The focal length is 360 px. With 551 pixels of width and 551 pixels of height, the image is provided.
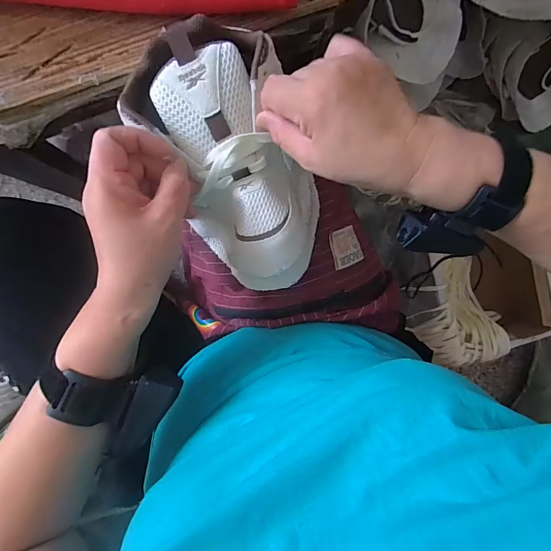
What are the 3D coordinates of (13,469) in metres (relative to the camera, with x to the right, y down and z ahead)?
(-0.179, 0.133, 0.251)

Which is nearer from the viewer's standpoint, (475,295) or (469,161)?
(469,161)

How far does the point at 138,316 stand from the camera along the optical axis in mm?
270

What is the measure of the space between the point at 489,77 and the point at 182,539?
0.84 meters

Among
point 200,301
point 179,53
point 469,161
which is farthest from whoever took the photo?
point 200,301

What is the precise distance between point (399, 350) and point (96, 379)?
281 mm

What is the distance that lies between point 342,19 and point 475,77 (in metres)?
0.47

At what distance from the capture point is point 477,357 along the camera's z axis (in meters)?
0.70

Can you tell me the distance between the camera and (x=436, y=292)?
2.261ft

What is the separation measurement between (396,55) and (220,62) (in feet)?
1.21

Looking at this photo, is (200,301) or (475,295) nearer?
(200,301)

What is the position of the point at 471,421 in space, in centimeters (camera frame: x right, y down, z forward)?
(11.5, 8.6, 21.3)

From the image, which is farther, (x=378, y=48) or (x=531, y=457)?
(x=378, y=48)

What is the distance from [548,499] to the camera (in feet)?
0.56

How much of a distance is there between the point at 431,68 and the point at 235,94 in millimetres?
432

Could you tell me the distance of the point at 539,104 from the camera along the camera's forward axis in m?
0.70

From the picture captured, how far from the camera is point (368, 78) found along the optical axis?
0.24 m

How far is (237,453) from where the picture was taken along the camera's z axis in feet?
0.77

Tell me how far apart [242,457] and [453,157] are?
240 millimetres

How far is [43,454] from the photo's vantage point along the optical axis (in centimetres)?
25.9

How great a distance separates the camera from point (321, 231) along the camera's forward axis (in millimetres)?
368

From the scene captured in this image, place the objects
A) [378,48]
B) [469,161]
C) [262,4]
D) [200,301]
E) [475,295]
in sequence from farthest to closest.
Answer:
[475,295] > [378,48] > [200,301] > [262,4] > [469,161]

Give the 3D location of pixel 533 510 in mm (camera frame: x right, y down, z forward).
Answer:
(122, 111, 171)
